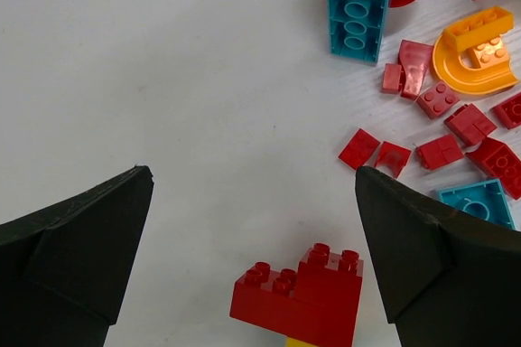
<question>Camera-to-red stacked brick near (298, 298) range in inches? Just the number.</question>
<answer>6.9</answer>
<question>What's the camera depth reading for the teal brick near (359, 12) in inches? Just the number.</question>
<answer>7.5</answer>
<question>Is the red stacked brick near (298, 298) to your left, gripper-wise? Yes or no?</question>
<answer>No.</answer>
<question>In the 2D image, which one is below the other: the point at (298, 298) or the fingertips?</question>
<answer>The point at (298, 298).</answer>
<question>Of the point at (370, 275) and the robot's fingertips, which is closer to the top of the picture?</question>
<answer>The robot's fingertips.</answer>
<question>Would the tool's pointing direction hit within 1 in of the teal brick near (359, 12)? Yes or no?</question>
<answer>No.</answer>
